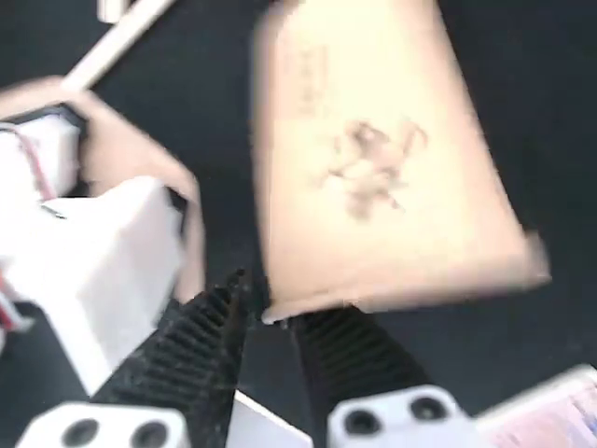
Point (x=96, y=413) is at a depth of 76 millimeters.
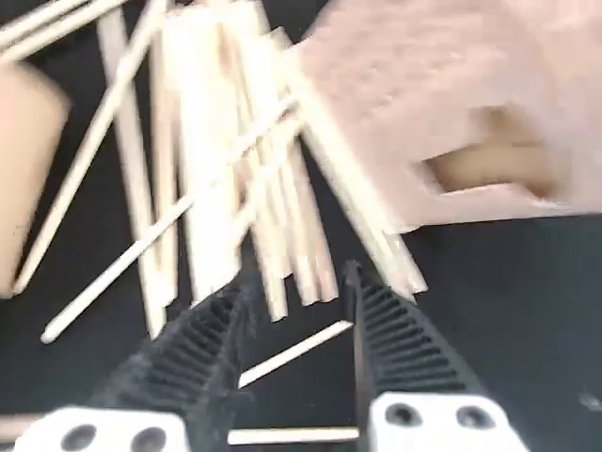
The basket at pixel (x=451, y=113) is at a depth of 195 millimeters.
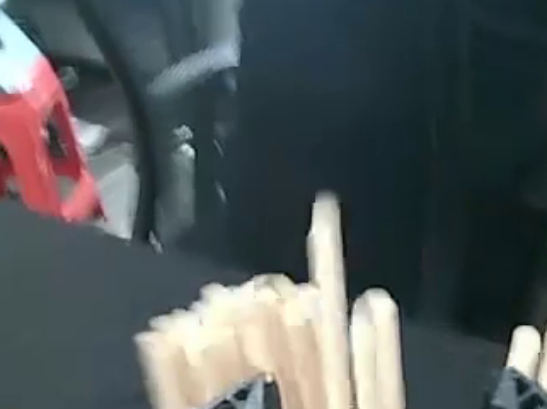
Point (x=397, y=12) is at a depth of 561 millimeters.
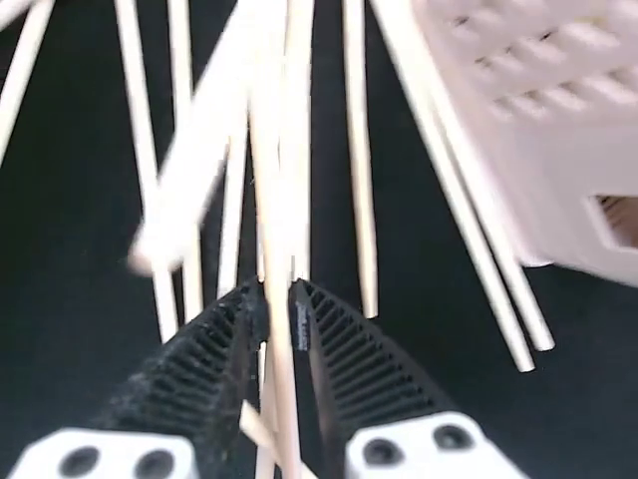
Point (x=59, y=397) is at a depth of 178 millimeters.
